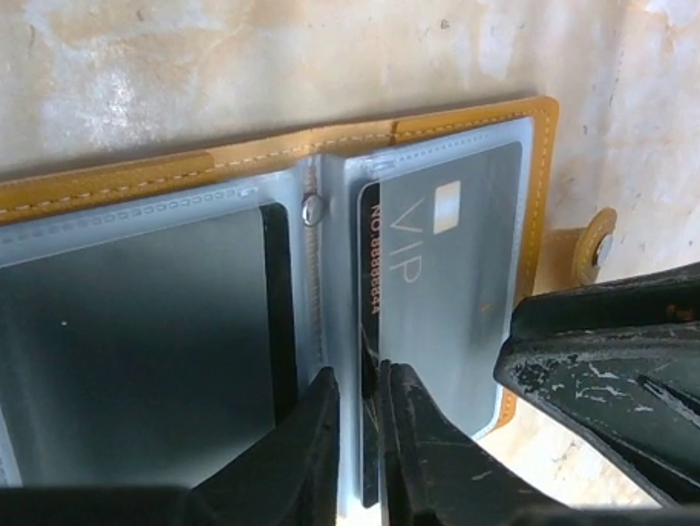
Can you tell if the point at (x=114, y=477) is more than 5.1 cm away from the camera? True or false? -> True.
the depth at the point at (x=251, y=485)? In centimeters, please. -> It's 8.3 cm away.
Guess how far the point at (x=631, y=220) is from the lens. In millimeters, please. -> Roughly 235 mm from the viewpoint.
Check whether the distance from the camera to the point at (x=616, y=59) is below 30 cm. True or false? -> True.
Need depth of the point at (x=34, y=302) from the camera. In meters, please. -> The depth is 0.104 m.
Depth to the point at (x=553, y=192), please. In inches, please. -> Close to 7.8 in.
